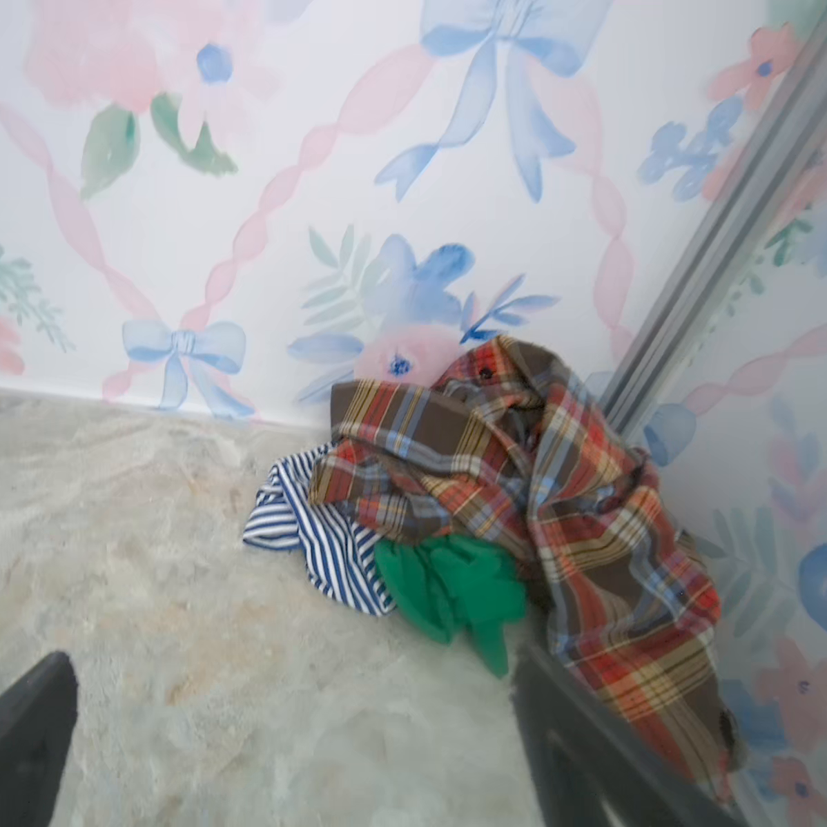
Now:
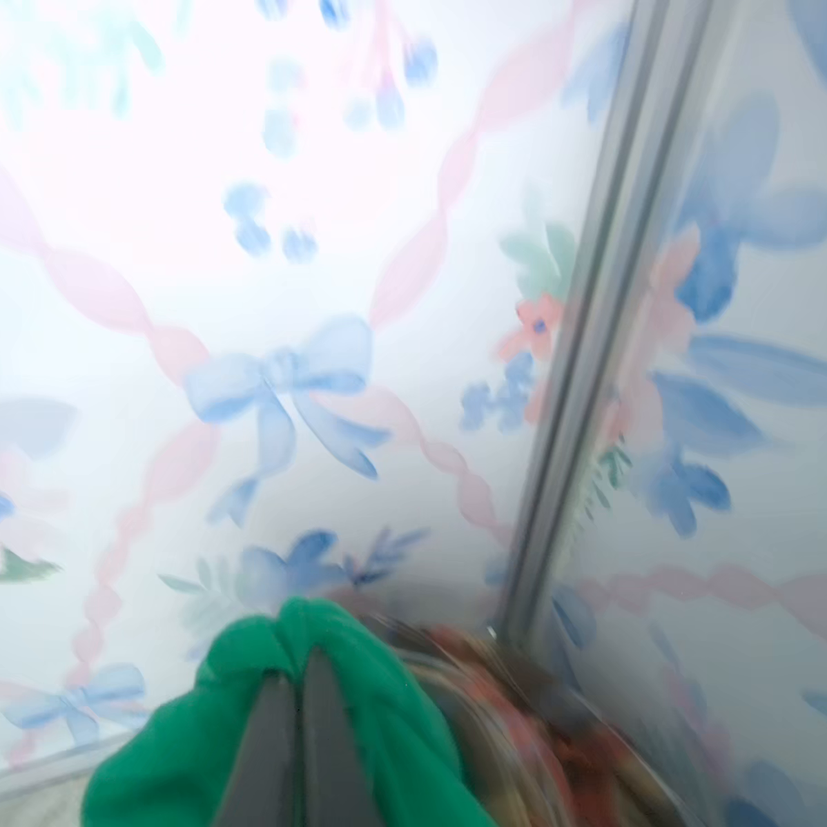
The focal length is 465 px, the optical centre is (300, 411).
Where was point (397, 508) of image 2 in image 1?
[538, 255]
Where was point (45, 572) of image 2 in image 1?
[223, 170]
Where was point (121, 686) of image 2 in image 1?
[223, 352]
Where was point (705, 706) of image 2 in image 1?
[816, 451]
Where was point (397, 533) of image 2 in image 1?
[526, 289]
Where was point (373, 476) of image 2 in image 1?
[536, 199]
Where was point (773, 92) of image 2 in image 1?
out of view
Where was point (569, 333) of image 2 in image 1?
[792, 83]
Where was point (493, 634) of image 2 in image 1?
hidden
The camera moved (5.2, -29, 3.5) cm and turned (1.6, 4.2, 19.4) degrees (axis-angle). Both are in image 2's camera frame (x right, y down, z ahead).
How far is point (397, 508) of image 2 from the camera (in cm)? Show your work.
Match in image 1: (538, 255)
Lens distortion: small, but non-square pixels can throw off triangulation
Depth by eye ≈ 45.4 cm
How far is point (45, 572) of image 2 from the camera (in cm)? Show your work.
Match in image 1: (223, 170)
Lens distortion: small, but non-square pixels can throw off triangulation
Depth by eye ≈ 40.2 cm
